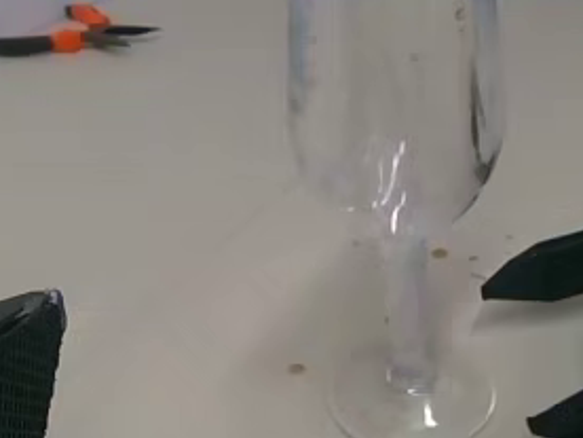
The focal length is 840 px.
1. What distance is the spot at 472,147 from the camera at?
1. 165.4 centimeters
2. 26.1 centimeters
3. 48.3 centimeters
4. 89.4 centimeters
2
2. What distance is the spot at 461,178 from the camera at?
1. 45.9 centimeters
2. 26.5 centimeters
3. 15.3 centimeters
2
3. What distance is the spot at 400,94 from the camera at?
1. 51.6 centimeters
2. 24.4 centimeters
2
